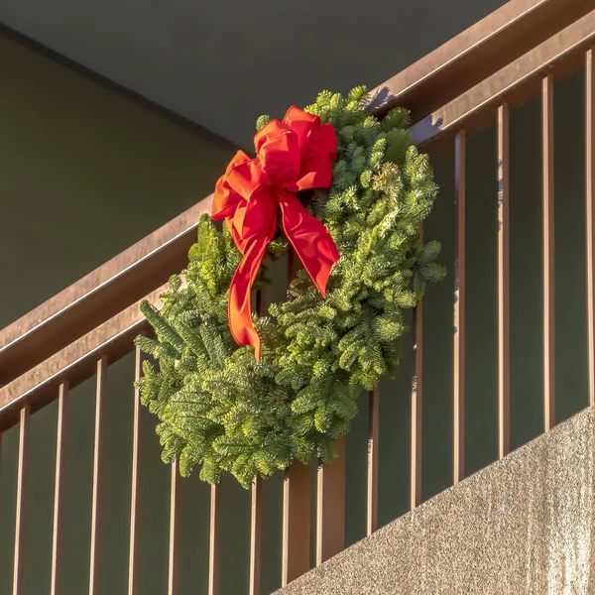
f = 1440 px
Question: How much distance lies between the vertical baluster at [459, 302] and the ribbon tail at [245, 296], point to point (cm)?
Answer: It comes to 42.4 cm.

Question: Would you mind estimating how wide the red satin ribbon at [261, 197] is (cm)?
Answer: 23.3 cm

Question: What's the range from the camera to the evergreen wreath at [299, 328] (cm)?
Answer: About 281.3 cm.

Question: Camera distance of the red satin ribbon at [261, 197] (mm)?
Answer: Close to 2855 mm.

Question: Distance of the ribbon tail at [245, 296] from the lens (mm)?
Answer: Around 2860 mm.

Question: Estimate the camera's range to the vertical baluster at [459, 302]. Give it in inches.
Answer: About 110.8 in from the camera.

